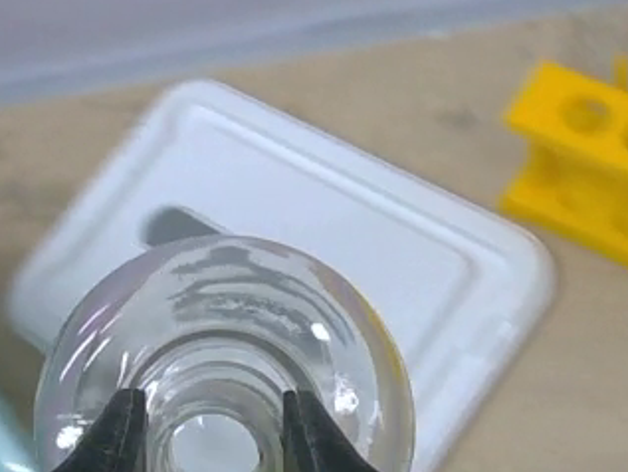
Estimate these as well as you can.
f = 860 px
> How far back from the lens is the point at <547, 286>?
Around 19.0 inches.
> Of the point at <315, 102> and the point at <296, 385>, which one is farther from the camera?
The point at <315, 102>.
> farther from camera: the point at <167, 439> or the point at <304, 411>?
The point at <167, 439>.
